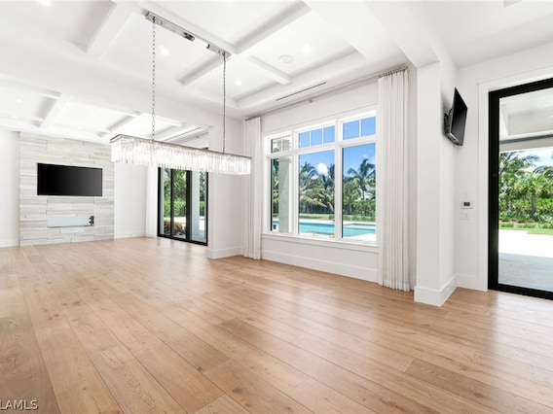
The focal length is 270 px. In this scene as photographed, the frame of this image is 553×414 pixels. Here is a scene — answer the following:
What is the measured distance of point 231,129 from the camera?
6.10m

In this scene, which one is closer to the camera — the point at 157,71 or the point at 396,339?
the point at 396,339

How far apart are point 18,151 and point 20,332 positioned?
7.39 meters

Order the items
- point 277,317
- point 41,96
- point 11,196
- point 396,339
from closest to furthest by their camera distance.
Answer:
point 396,339 < point 277,317 < point 41,96 < point 11,196

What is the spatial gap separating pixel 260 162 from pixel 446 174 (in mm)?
3523

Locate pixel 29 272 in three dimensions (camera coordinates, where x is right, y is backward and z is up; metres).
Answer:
(-4.15, -4.56, -1.10)

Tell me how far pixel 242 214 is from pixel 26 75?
410 cm

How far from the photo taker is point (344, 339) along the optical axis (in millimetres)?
2324

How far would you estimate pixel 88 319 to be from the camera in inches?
108

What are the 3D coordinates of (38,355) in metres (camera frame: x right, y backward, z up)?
(-1.83, -2.08, -1.14)

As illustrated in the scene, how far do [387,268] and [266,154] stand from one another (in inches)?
134

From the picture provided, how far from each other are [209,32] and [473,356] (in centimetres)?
420

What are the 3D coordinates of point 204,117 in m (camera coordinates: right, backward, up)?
(-1.49, -5.59, 1.88)

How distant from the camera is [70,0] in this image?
279 centimetres

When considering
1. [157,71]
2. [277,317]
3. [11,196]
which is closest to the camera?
[277,317]

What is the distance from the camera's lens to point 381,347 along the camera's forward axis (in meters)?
2.19

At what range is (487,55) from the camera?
134 inches

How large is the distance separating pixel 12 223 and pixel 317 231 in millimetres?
8275

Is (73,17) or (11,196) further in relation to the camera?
(11,196)

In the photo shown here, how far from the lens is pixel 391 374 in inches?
72.6

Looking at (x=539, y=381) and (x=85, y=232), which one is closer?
(x=539, y=381)

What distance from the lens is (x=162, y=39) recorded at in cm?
340

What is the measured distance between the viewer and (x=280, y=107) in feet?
17.5
